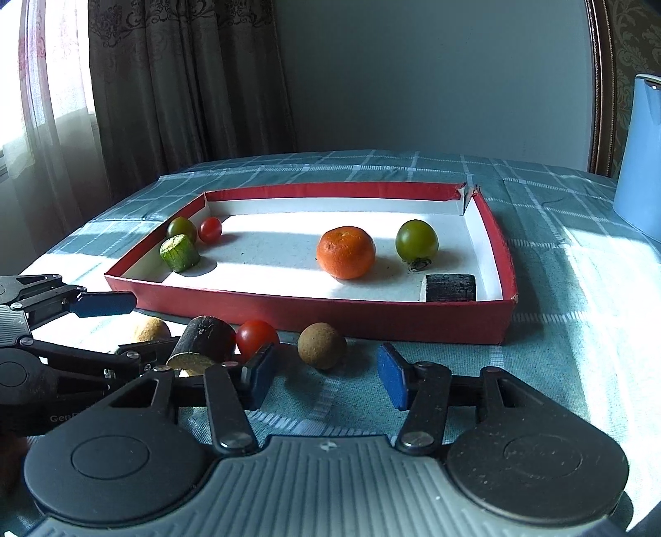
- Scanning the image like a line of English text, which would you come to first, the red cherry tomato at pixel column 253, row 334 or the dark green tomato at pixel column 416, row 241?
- The red cherry tomato
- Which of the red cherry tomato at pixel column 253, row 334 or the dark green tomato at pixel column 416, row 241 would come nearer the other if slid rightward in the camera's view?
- The red cherry tomato
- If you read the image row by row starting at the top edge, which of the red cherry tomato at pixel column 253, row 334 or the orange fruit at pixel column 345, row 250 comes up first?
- The orange fruit
